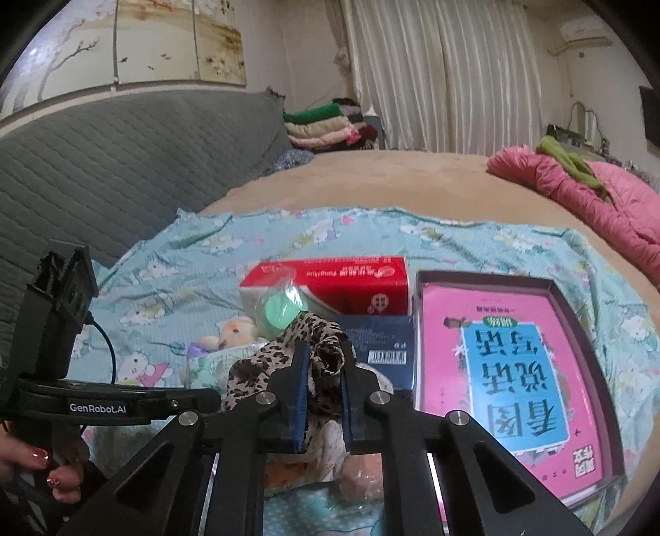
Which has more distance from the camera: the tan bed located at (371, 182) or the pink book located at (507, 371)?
The tan bed
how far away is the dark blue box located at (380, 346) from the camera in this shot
19.5 cm
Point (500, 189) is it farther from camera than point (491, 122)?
No
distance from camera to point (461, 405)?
19.0 cm
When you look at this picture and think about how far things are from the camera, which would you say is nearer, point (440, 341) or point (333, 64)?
Point (440, 341)
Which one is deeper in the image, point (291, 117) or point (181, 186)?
Point (291, 117)
